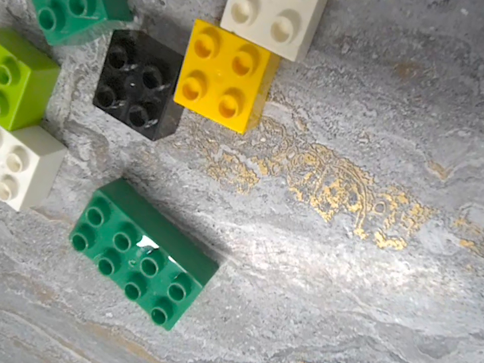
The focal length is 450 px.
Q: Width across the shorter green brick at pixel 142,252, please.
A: approximately 3.7 centimeters
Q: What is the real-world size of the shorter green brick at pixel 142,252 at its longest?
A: approximately 6.2 centimeters
